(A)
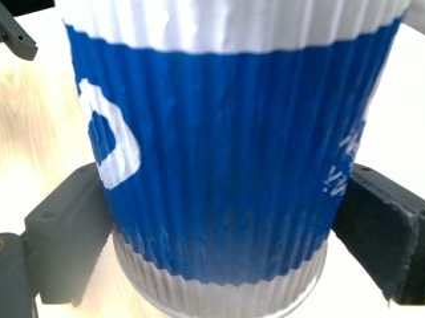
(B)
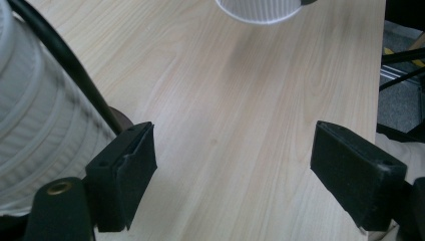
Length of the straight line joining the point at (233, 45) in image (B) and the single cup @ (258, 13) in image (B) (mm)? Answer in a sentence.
The segment joining the point at (233, 45) in image (B) and the single cup @ (258, 13) in image (B) has a length of 103 mm.

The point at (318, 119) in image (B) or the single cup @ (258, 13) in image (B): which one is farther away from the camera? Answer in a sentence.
Between the point at (318, 119) in image (B) and the single cup @ (258, 13) in image (B), the greater distance from the camera belongs to the point at (318, 119) in image (B).

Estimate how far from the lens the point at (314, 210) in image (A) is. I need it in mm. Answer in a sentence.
The estimated depth of the point at (314, 210) in image (A) from the camera is 64 mm.

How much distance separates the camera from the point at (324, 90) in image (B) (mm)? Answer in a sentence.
The z-distance from the camera to the point at (324, 90) in image (B) is 245 mm.

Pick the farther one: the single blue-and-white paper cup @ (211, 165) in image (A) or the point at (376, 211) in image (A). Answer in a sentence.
Seen from the camera, of the single blue-and-white paper cup @ (211, 165) in image (A) and the point at (376, 211) in image (A) the further one is the point at (376, 211) in image (A).

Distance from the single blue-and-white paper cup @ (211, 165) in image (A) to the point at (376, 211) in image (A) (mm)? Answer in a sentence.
distance from the point at (376, 211) in image (A) to the single blue-and-white paper cup @ (211, 165) in image (A) is roughly 51 mm

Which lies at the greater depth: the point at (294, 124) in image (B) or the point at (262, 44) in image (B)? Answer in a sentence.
Of the point at (294, 124) in image (B) and the point at (262, 44) in image (B), the more distant from the viewpoint is the point at (262, 44) in image (B).

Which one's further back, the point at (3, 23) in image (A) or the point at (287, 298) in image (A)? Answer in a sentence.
Between the point at (3, 23) in image (A) and the point at (287, 298) in image (A), the greater distance from the camera belongs to the point at (3, 23) in image (A).

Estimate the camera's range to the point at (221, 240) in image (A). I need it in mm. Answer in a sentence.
From where the picture was taken, the point at (221, 240) in image (A) is about 61 mm away.

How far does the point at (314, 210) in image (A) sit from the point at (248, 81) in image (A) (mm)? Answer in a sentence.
Measured in 3D, the distance from the point at (248, 81) in image (A) to the point at (314, 210) in image (A) is 34 mm.

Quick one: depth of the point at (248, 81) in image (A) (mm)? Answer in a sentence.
Looking through the camera, the point at (248, 81) in image (A) is about 44 mm away.

